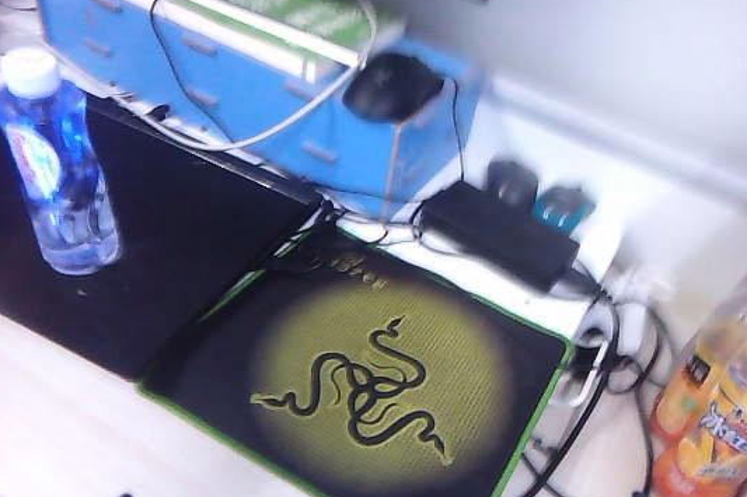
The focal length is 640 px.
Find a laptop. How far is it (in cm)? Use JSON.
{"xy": [170, 249], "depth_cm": 55.9}
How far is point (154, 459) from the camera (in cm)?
50.9
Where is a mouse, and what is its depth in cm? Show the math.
Position in the image: (394, 86)
Edges: (365, 67), (418, 111)
Span in the image = sqrt((418 - 365)^2 + (111 - 67)^2) = 69 px
Real span: about 6.6 cm
Depth = focal length * real span / span in the image = 640 * 6.6 / 69 = 61.2 cm
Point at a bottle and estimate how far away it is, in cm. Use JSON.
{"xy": [56, 164], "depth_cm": 44.6}
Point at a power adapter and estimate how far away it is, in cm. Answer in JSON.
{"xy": [498, 234], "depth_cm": 65.0}
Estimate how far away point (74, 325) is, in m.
0.487
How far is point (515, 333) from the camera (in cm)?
58.8
